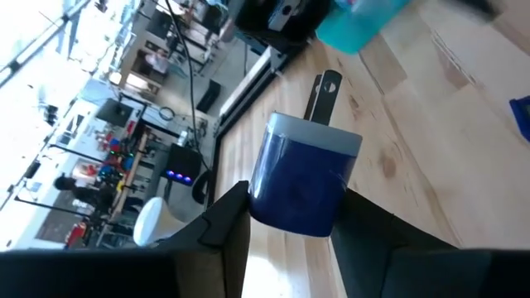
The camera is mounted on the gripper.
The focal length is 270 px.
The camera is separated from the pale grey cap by 78 mm.
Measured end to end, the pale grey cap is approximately 28 mm.
